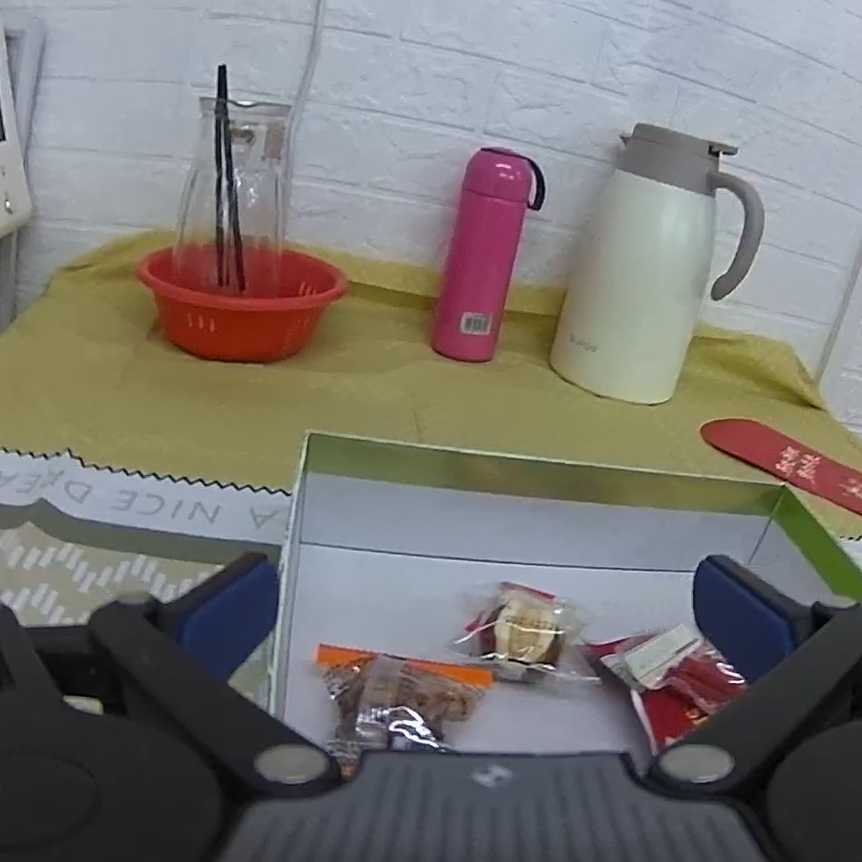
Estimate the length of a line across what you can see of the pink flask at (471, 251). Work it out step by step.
Real size ≈ 6.3 cm
Edges: (448, 245), (514, 264)
Size in pixels = √((514 - 448)² + (264 - 245)²) = 69 px
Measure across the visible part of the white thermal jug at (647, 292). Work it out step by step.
Real size ≈ 26.4 cm
Edges: (604, 397), (712, 140)
Size in pixels = √((712 - 604)² + (397 - 140)²) = 279 px
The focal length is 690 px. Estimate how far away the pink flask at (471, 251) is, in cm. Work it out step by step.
Depth = focal length · real size / size in pixels = 690 · 6.3 / 69 = 63.0 cm
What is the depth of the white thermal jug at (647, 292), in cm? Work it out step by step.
Depth = focal length · real size / size in pixels = 690 · 26.4 / 279 = 65.3 cm
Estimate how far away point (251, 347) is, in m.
0.530
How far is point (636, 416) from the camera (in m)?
0.635
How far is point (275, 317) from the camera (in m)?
0.522
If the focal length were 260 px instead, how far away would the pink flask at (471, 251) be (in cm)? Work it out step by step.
Depth = focal length · real size / size in pixels = 260 · 6.3 / 69 = 23.7 cm
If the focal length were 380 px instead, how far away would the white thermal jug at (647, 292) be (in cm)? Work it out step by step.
Depth = focal length · real size / size in pixels = 380 · 26.4 / 279 = 36.0 cm
